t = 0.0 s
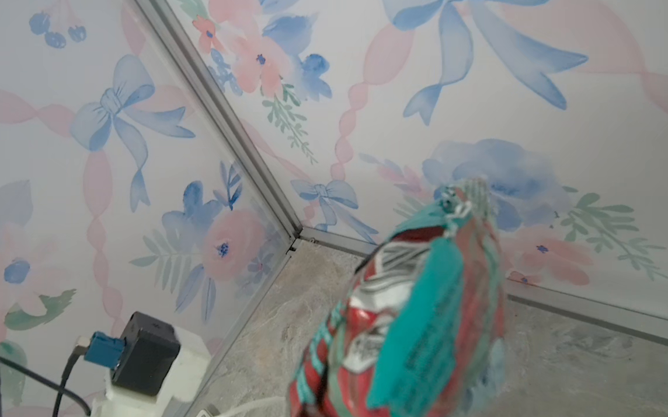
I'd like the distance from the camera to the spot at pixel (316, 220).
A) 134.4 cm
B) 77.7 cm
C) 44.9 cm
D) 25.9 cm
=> B
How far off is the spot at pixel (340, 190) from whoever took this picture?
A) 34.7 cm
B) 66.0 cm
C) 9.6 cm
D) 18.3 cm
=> B
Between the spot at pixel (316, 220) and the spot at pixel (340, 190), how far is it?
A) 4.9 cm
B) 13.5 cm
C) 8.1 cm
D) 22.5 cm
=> B
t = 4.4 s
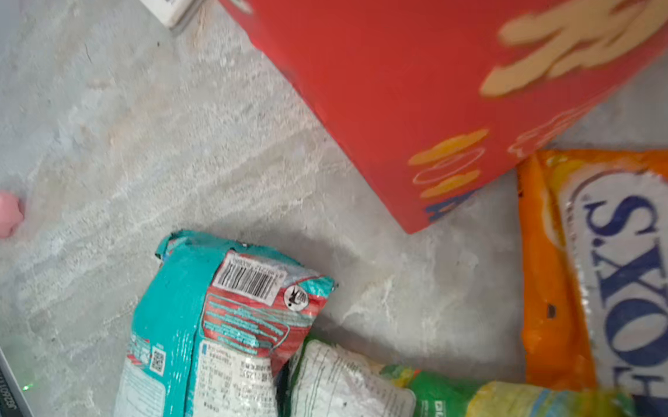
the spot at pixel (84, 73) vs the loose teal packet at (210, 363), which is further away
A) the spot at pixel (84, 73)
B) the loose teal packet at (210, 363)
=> A
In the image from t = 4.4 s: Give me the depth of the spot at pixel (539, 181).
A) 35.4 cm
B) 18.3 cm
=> B
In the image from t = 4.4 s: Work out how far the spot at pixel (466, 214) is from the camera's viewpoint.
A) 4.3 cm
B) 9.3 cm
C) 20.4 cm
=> C
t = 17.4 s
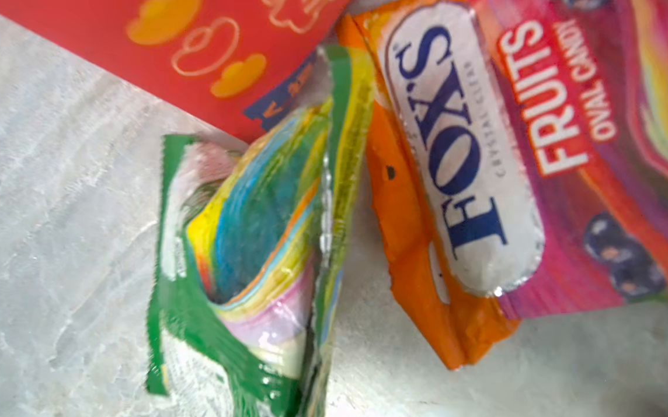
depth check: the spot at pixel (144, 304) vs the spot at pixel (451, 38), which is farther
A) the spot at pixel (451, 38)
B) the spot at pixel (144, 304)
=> B
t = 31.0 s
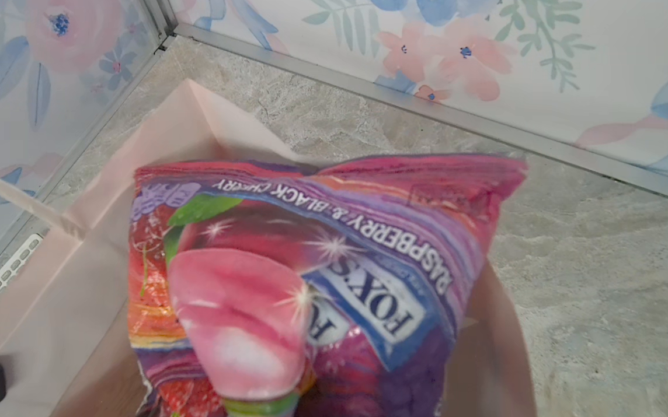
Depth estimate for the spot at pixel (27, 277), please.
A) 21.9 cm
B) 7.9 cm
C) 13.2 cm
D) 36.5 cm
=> C
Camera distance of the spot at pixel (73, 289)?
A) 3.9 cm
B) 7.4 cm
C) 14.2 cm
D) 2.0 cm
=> C
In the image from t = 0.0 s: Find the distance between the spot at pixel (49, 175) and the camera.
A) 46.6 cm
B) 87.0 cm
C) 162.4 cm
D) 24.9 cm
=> A
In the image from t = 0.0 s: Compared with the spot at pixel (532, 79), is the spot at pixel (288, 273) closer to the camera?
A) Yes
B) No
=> B
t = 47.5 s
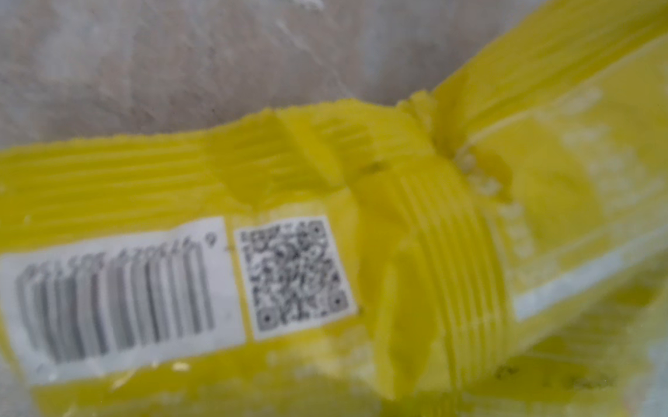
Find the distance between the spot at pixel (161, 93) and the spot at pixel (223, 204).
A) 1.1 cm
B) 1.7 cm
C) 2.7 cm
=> C
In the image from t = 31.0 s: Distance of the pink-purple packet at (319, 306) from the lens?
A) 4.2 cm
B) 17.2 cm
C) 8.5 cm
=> C
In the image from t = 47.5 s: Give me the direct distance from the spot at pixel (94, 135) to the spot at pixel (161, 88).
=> 1.5 cm.
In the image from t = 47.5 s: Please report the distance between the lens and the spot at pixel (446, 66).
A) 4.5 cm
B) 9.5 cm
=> B
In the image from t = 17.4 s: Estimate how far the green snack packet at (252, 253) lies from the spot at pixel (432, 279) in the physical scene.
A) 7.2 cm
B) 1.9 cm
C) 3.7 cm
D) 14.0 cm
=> A
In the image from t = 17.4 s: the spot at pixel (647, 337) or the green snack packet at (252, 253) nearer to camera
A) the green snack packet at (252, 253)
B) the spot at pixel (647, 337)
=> A
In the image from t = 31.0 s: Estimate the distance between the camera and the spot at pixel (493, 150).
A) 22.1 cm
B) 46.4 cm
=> B
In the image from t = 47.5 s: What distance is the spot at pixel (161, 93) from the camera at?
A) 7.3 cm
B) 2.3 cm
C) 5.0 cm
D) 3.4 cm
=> A
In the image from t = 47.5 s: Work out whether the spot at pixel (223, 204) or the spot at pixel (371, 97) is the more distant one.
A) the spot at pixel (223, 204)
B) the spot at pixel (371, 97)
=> B
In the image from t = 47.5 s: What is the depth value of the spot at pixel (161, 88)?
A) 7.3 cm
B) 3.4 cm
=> A
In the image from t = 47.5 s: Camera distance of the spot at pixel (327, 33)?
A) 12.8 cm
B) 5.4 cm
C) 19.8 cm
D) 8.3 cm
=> D
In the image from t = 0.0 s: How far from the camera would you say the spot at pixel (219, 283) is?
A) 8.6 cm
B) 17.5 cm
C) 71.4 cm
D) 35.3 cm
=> C
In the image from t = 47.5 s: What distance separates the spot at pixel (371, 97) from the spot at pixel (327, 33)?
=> 1.6 cm.
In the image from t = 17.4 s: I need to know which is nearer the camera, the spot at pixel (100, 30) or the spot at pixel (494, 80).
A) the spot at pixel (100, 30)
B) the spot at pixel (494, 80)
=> A
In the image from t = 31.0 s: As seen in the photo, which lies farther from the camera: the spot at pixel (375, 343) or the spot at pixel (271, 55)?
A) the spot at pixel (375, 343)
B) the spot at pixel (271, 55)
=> B
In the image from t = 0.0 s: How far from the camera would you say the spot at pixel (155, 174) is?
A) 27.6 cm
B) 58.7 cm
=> B
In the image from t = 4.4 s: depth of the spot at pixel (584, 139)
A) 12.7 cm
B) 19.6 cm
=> B
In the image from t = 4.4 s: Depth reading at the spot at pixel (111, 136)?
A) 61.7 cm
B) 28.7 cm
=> B
